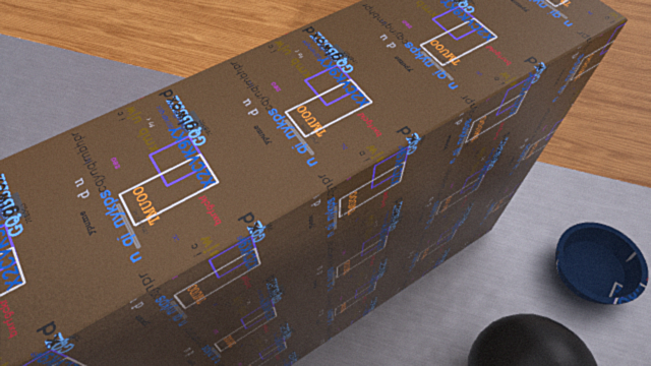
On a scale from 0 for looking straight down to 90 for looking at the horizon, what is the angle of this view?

Approx. 32°

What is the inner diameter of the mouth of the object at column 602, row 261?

Approx. 5.2 centimeters

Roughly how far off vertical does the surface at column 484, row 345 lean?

Approx. 24°

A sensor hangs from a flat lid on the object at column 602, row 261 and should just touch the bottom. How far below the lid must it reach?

Approx. 1.4 centimeters

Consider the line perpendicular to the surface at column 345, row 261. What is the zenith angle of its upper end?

Approx. 90°

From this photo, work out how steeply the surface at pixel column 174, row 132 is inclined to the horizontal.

Approx. 0°

